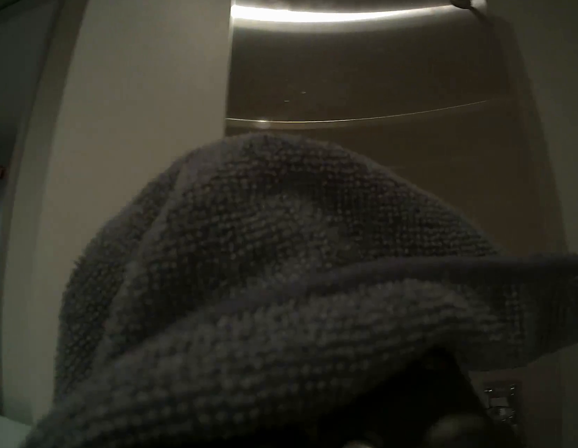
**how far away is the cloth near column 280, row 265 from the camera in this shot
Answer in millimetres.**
69 millimetres

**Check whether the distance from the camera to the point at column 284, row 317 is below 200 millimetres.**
Yes

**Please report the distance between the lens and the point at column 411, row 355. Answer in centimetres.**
6.3 centimetres

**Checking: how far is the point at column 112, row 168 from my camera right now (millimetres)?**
445 millimetres

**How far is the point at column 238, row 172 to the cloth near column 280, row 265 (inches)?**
0.9 inches

